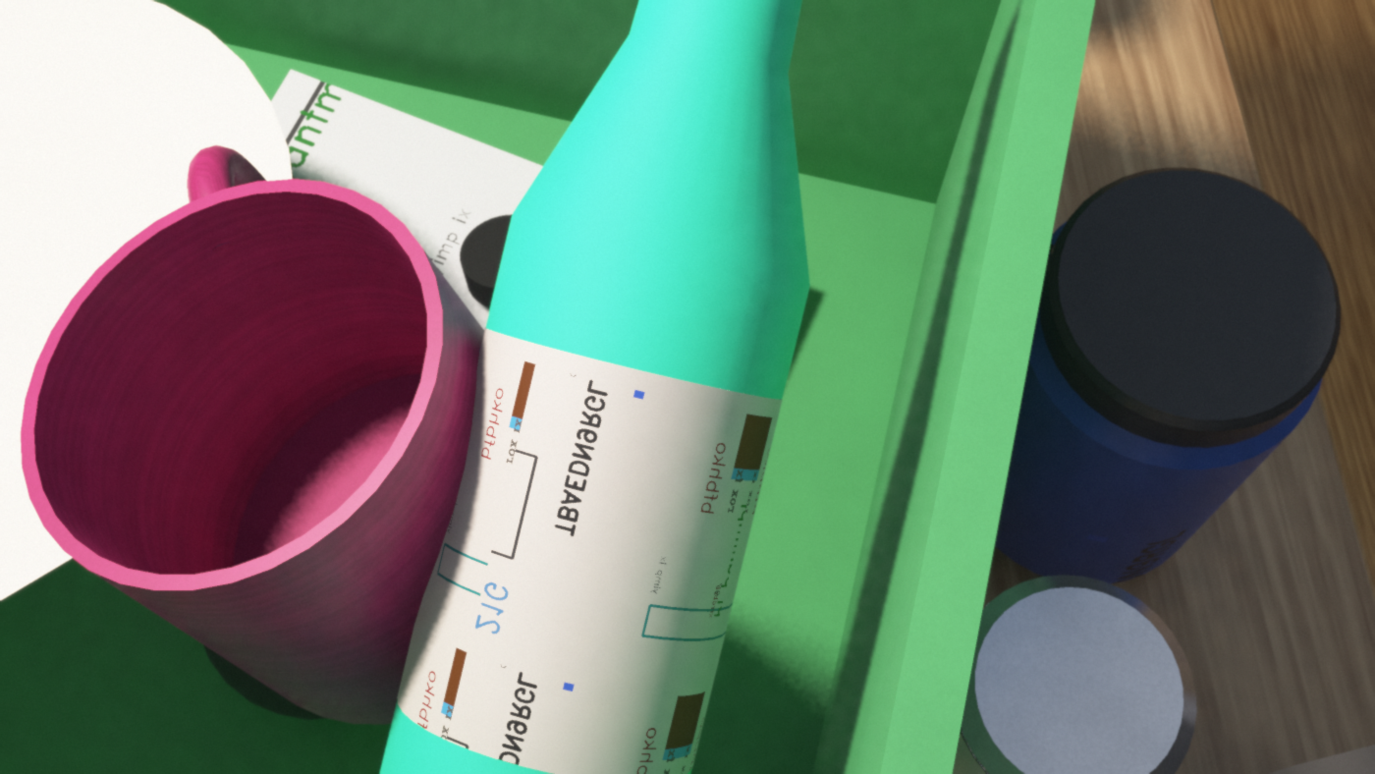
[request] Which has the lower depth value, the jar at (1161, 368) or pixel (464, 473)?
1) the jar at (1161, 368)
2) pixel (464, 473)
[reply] 2
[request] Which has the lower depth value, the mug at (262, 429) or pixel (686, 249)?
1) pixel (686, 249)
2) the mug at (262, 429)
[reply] 1
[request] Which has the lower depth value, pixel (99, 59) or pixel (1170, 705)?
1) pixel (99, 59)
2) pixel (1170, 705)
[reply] 2
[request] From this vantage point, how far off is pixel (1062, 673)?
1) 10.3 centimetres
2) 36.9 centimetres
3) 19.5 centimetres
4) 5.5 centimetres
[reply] 2
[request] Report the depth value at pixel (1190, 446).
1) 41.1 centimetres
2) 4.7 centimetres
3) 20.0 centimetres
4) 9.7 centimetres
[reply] 1
